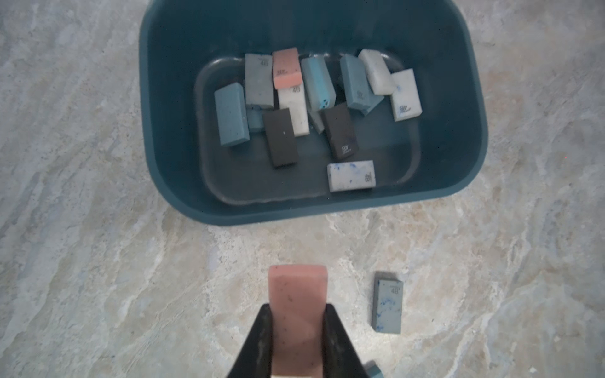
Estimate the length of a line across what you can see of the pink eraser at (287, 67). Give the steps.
Actual size ≈ 2.4 cm
Edges: (273, 70), (300, 66)
Apparent size = √((300 - 273)² + (70 - 66)²) = 27 px
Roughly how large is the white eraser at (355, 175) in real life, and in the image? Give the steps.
Actual size ≈ 4.6 cm
Edges: (328, 178), (374, 173)
Apparent size = √((374 - 328)² + (178 - 173)²) = 46 px
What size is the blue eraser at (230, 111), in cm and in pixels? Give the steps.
Actual size ≈ 4.7 cm
Edges: (227, 85), (235, 144)
Apparent size = √((235 - 227)² + (144 - 85)²) = 60 px
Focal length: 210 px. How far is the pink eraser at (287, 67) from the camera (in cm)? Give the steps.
Distance = focal length · actual size / apparent size = 210 · 2.4 / 27 = 18.7 cm
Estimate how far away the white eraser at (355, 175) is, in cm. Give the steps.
Distance = focal length · actual size / apparent size = 210 · 4.6 / 46 = 21.0 cm
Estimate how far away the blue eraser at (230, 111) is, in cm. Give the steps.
Distance = focal length · actual size / apparent size = 210 · 4.7 / 60 = 16.4 cm
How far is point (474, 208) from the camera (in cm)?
22.8
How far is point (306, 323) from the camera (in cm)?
8.6
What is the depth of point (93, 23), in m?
0.20
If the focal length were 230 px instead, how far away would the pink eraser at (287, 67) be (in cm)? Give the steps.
Distance = focal length · actual size / apparent size = 230 · 2.4 / 27 = 20.4 cm
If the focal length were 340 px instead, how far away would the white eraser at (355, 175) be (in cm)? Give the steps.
Distance = focal length · actual size / apparent size = 340 · 4.6 / 46 = 34.0 cm
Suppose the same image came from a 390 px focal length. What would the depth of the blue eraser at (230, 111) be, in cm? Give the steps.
Distance = focal length · actual size / apparent size = 390 · 4.7 / 60 = 30.6 cm
